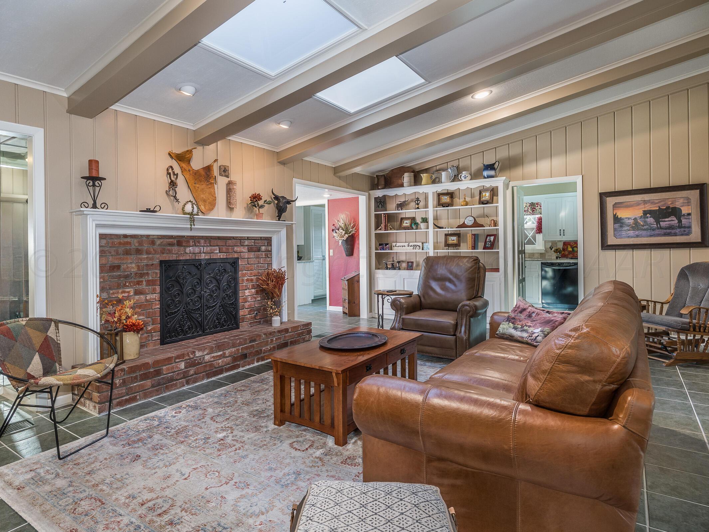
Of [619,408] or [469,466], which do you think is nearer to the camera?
[619,408]

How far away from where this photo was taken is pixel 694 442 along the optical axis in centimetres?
246

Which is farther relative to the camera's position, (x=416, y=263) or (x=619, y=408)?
(x=416, y=263)

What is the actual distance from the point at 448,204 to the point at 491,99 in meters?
2.03

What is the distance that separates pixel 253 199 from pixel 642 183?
4.76 meters

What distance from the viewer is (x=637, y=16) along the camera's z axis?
2.99 metres

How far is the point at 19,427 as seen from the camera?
8.90ft

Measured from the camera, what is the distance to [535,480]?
4.36 feet

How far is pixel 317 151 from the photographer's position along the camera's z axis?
4979 millimetres

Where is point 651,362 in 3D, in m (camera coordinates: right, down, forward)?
(3.02, 0.98, 4.25)

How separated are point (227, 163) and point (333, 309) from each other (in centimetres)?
420

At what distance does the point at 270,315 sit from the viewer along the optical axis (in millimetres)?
4912

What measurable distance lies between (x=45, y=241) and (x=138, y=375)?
124 cm

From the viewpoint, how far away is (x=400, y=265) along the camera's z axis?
6972 mm

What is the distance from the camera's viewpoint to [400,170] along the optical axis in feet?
22.2

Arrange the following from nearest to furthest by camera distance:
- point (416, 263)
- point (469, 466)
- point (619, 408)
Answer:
point (619, 408), point (469, 466), point (416, 263)

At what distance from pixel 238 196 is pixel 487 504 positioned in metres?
4.01

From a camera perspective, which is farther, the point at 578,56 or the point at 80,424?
the point at 578,56

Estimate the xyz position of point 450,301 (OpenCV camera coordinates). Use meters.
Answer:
(1.06, 0.39, 4.56)

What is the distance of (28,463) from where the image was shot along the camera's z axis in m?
2.24

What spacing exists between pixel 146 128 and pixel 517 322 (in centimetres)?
366

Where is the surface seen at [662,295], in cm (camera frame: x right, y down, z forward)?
(378, 36, 513)

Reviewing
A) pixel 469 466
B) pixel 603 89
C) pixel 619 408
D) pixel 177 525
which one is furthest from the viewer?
pixel 603 89
